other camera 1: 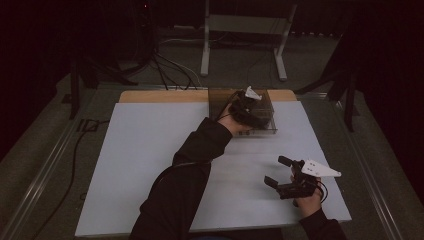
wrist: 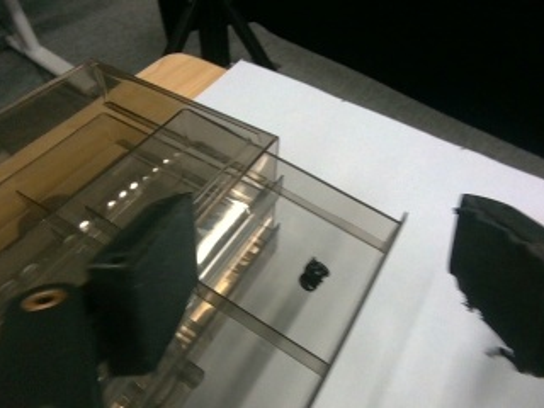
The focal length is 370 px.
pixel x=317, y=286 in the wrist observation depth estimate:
7.0 in
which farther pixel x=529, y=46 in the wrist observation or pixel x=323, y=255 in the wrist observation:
pixel x=529, y=46 in the wrist observation
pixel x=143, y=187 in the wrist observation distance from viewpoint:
7.4 in
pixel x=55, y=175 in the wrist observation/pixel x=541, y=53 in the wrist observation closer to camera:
pixel x=55, y=175 in the wrist observation
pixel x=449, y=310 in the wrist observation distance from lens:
9.8 in
